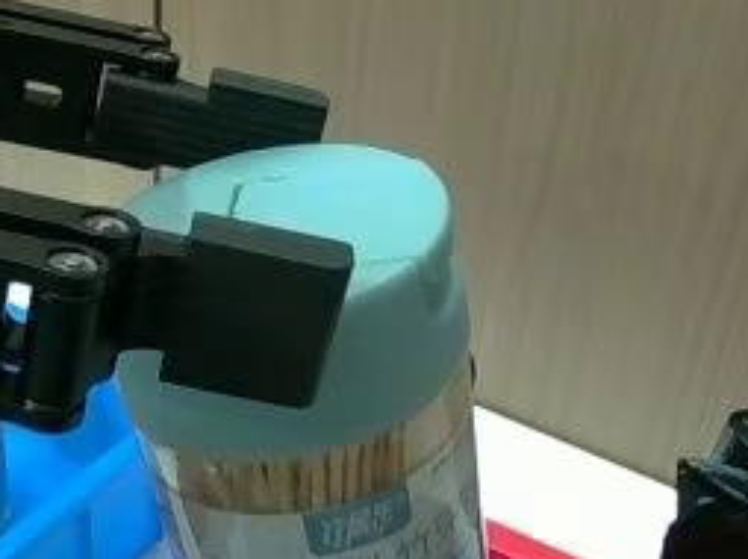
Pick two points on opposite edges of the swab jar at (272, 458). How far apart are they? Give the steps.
Physical span: about 4.4 cm
Edges: (158, 468), (475, 441)
Span in the image = sqrt((475 - 158)^2 + (468 - 441)^2) = 318 px
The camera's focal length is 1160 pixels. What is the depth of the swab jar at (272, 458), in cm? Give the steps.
Distance from the camera = focal length * physical span / span in the image = 1160 * 4.4 / 318 = 16.1 cm
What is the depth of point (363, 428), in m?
0.142
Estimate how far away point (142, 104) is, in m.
0.180
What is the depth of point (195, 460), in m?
0.148
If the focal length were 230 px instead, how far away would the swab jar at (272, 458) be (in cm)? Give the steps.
Distance from the camera = focal length * physical span / span in the image = 230 * 4.4 / 318 = 3.2 cm
